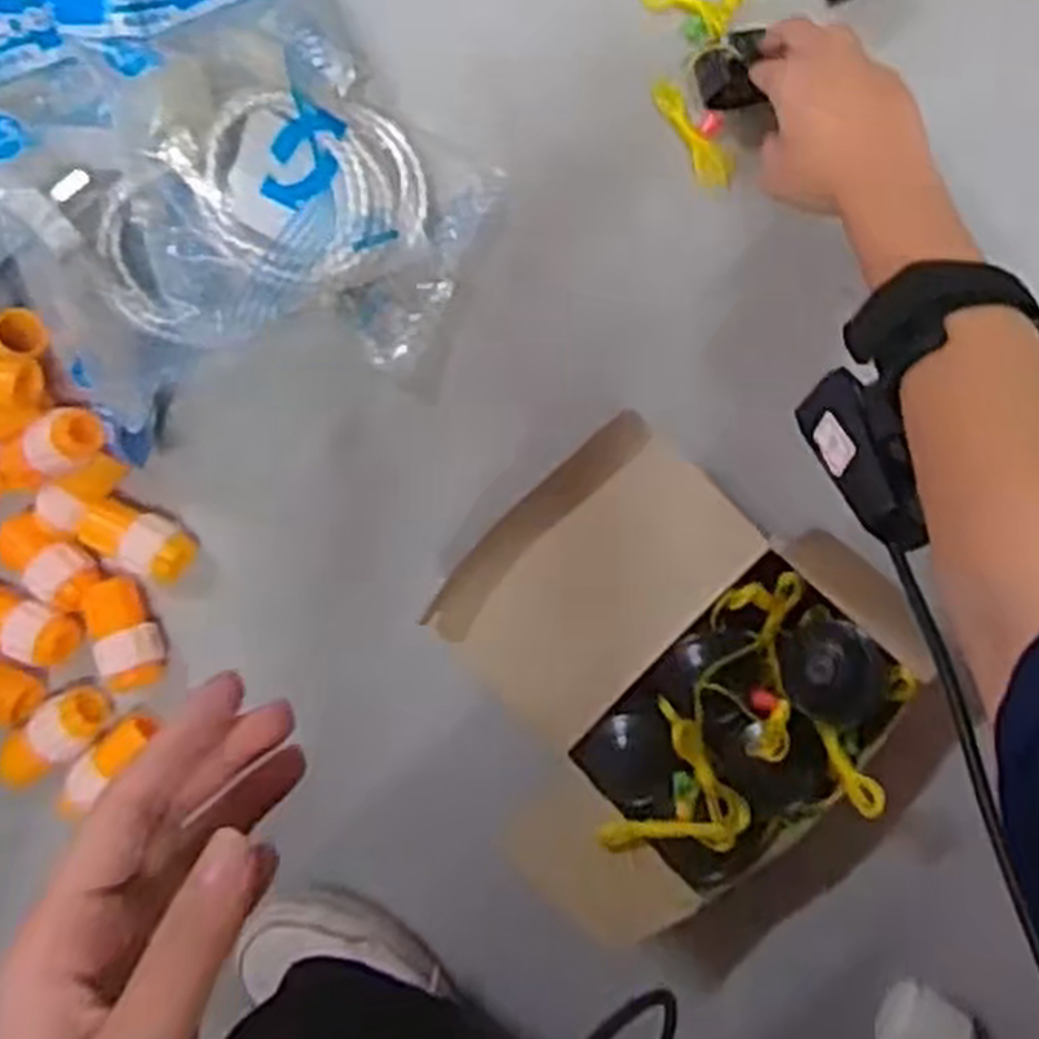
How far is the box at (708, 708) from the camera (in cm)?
58.9
